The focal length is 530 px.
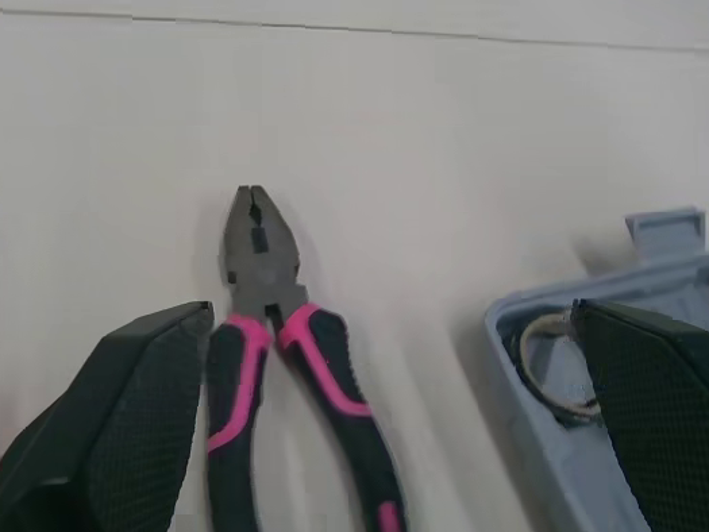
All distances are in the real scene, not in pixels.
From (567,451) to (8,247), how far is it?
198mm

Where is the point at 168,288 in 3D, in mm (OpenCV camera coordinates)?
(-64, 8, 180)

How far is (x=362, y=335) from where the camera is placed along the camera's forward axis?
187 millimetres

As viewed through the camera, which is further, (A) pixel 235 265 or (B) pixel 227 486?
(A) pixel 235 265

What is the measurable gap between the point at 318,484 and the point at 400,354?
0.171ft

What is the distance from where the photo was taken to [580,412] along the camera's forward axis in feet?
0.57

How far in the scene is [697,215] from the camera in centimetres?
22.0

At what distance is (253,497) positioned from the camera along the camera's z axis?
14.4cm

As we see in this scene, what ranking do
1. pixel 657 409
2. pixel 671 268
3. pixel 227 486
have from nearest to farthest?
pixel 657 409, pixel 227 486, pixel 671 268

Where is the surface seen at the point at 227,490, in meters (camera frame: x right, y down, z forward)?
(-0.035, 0.062, 0.144)

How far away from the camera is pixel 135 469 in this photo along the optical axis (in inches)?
2.62

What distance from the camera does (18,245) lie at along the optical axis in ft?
0.59

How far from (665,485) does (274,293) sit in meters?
0.13

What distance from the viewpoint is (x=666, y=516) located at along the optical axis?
0.07 m

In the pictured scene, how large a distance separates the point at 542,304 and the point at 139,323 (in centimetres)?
14.9

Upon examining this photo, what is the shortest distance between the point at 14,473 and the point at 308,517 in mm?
112

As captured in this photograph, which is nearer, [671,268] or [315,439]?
[315,439]

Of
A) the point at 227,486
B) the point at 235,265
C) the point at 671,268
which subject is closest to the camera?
the point at 227,486

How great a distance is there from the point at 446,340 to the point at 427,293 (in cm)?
2.0

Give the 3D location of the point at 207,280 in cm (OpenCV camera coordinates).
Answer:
(-5.1, 0.5, 18.5)

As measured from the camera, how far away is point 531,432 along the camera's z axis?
6.71 inches

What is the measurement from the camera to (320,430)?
0.17 m

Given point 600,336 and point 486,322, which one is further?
point 486,322
